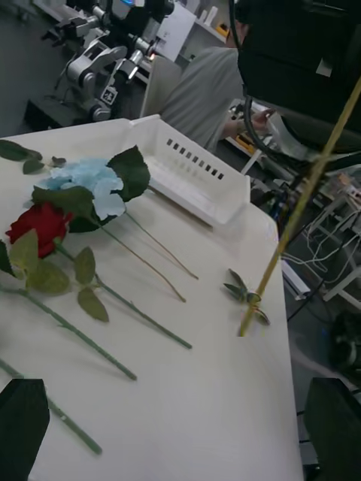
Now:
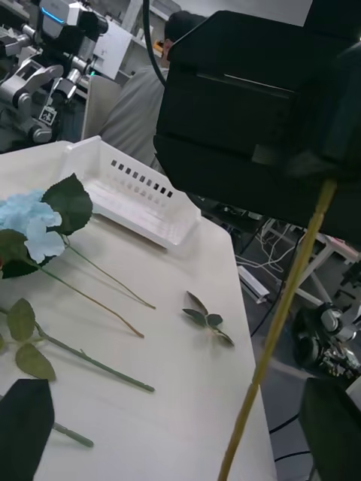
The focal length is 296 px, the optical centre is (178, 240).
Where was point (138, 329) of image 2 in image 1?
[181, 294]
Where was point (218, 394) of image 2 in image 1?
[250, 363]
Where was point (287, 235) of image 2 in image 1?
[336, 235]
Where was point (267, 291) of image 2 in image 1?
[307, 289]
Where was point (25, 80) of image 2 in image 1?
[92, 60]
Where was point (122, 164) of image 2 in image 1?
[177, 144]
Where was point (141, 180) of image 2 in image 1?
[194, 161]
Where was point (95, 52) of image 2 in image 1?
[158, 34]
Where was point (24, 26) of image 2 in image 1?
[94, 8]
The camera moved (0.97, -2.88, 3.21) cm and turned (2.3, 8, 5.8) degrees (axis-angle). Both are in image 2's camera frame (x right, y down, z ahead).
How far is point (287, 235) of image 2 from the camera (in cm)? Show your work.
Match in image 1: (336, 235)
Lens distortion: small
Corrected for the turn = (336, 235) rotated by (-2.3, -8, -5.8) degrees = (286, 234)
Shift in x = 286 − 287 = -1 px, too small to triangulate
Estimated depth ≈ 426.7 cm
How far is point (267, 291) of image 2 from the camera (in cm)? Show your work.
Match in image 1: (307, 289)
Lens distortion: small
Corrected for the turn = (307, 289) rotated by (-2.3, -8, -5.8) degrees = (266, 288)
Shift in y = 288 − 291 = -3 px, too small to triangulate
Estimated depth ≈ 263.6 cm
